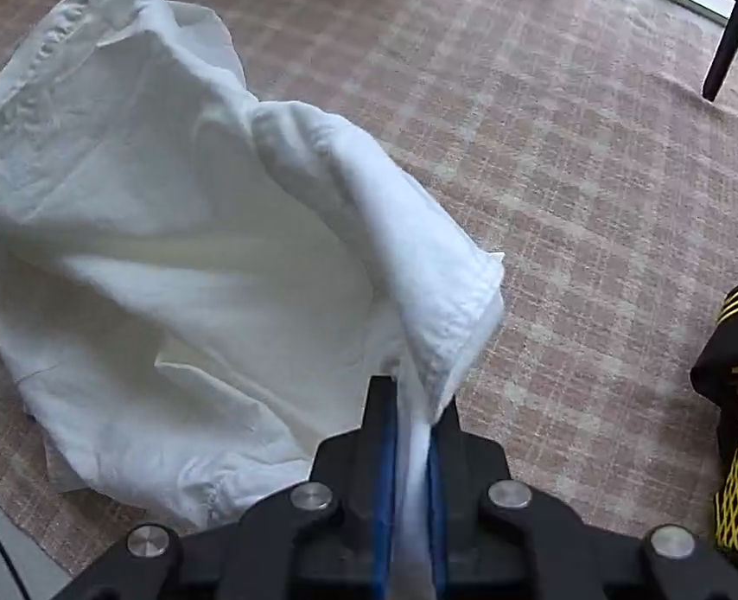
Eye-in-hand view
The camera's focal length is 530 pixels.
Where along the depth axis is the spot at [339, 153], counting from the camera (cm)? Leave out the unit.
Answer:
12.8
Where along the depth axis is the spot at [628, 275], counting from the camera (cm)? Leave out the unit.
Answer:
32.2
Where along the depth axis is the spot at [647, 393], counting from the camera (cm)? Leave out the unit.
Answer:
29.2
